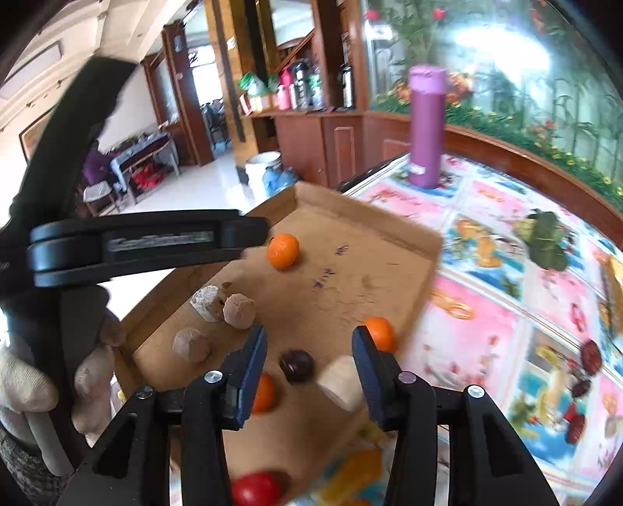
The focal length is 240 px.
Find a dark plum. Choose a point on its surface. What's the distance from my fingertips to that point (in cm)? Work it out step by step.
Where the fingertips would meet: at (310, 334), depth ≈ 12.9 cm
Dark plum: at (296, 366), depth ≈ 15.7 cm
Ahead = object depth - fingertip depth = 15.7 - 12.9 = 2.8 cm
Right of the fingertips ≈ -0.9 cm
Down from the fingertips ≈ 3.2 cm
Distance = sqrt(ahead^2 + right^2 + down^2) = sqrt(2.8^2 + (-0.9)^2 + 3.2^2) = 4.3 cm
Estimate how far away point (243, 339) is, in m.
0.193
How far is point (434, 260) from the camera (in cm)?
21.5
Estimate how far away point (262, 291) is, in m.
0.229
